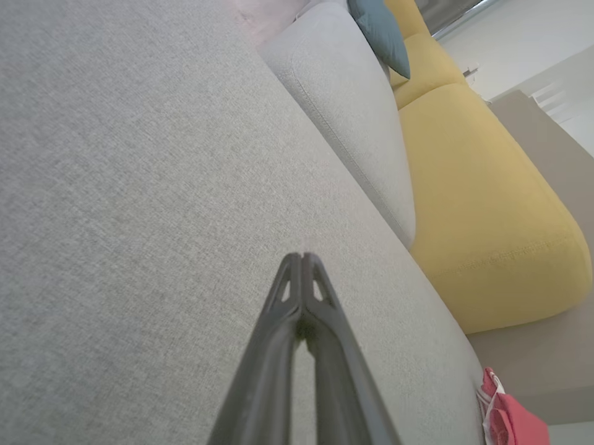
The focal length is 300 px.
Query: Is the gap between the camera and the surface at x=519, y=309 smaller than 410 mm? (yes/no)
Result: No.
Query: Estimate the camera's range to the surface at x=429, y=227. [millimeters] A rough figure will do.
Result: 856
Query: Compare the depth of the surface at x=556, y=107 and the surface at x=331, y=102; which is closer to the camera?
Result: surface at x=331, y=102
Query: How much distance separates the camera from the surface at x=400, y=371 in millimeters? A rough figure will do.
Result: 307
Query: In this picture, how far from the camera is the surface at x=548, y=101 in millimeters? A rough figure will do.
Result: 1600
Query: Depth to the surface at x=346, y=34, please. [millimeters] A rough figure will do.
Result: 1029
